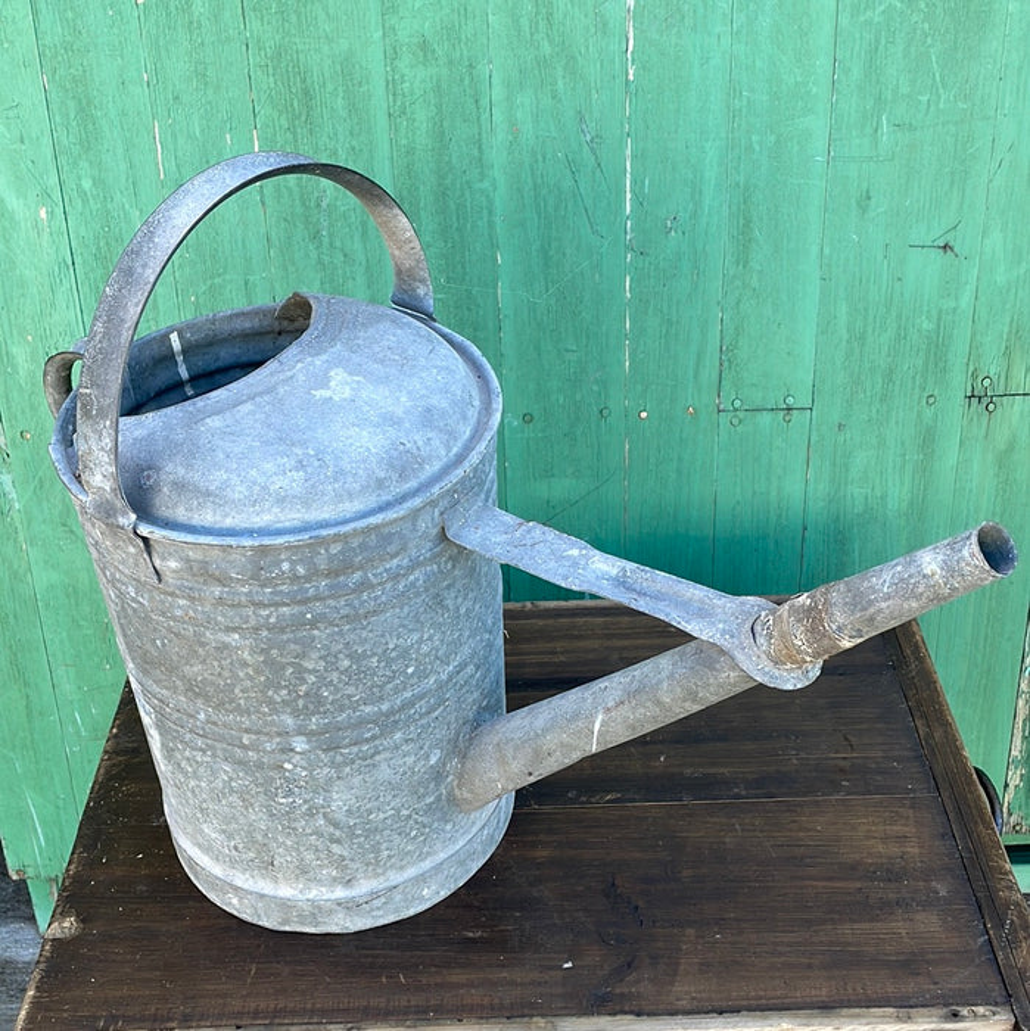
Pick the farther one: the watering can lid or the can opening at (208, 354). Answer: It would be the can opening.
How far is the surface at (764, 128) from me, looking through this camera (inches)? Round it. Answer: About 45 in from the camera.
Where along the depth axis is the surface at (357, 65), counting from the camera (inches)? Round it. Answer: Roughly 45 in.
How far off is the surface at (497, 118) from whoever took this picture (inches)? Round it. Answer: Approximately 45 in.
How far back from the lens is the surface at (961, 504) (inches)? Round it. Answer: About 50 in from the camera.
